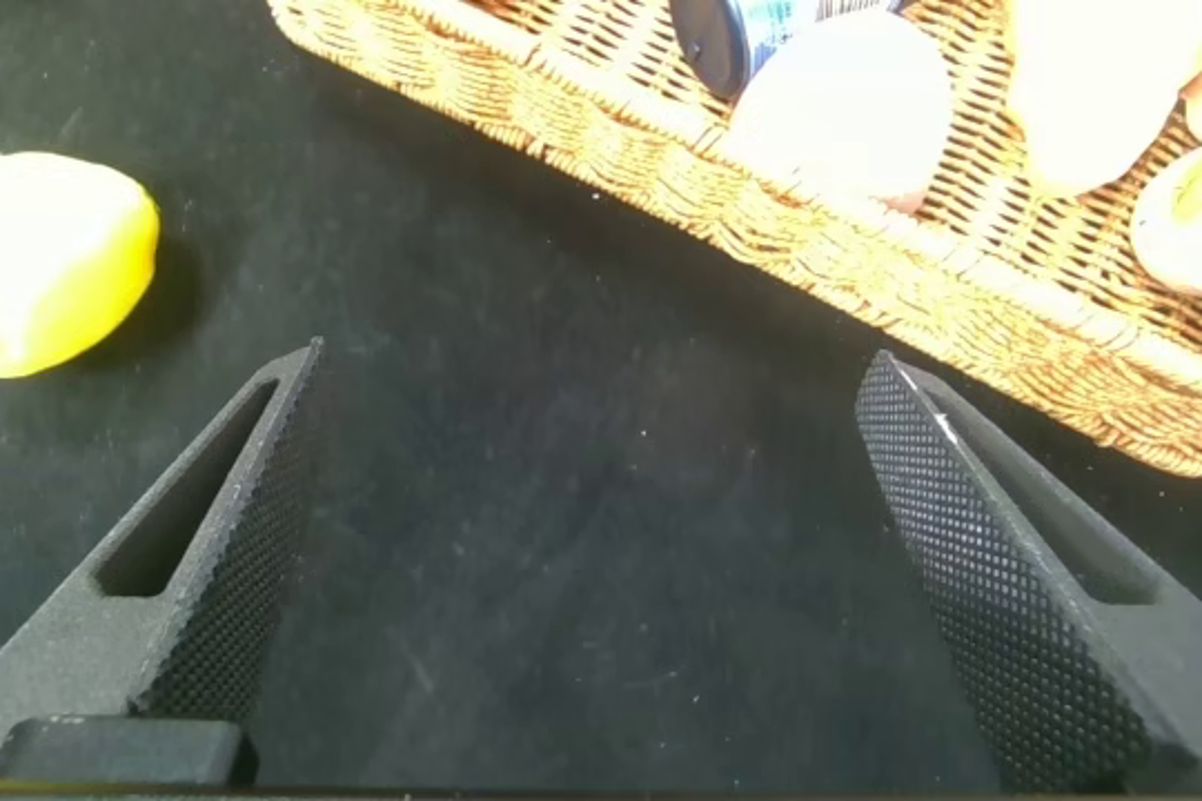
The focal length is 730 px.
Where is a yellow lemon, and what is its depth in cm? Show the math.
Position in the image: (14, 263)
Endpoints: (14, 154), (14, 377)
Span in pixels = 377 − 154 = 223 px
Physical span ≈ 7.5 cm
Depth = focal length × physical span / span in pixels = 730 × 7.5 / 223 = 24.6 cm
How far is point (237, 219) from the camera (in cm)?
27.5
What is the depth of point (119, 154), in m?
0.281
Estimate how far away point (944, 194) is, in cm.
25.9
